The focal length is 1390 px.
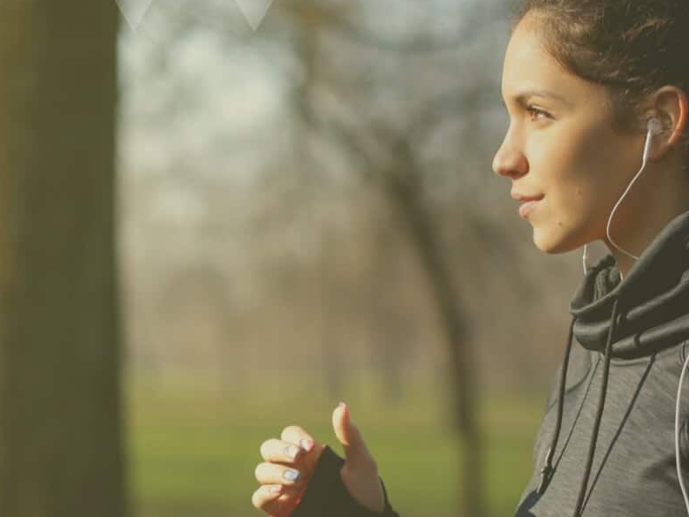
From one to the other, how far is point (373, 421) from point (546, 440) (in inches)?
1546

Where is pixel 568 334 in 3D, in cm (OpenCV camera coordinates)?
(32, 11, 198)

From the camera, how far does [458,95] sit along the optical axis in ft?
47.6

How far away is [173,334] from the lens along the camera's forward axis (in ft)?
196

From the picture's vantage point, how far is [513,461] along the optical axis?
1168 inches

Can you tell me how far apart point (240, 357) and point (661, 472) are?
58.8 m

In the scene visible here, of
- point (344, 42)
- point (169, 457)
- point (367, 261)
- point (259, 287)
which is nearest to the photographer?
point (344, 42)

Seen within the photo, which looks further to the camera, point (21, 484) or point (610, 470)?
point (21, 484)

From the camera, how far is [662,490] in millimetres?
1582

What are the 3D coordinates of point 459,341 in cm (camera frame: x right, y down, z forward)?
(131, 95, 1598)

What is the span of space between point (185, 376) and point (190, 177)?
4555 cm

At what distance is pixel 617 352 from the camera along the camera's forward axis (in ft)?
5.75

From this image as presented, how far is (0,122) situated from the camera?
520 cm

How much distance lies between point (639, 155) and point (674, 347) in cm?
24

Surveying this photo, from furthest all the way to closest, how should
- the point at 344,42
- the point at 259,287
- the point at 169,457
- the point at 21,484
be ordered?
the point at 259,287
the point at 169,457
the point at 344,42
the point at 21,484

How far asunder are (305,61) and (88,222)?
9.57 meters

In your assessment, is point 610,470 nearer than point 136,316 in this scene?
Yes

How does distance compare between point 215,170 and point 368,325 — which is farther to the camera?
point 368,325

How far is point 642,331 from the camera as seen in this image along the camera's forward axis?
171 cm

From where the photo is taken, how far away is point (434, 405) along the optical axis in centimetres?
4778

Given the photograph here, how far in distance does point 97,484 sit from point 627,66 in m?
4.02

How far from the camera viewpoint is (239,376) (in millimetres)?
61498

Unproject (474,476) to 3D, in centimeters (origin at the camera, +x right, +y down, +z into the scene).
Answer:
(156, 262, 1685)
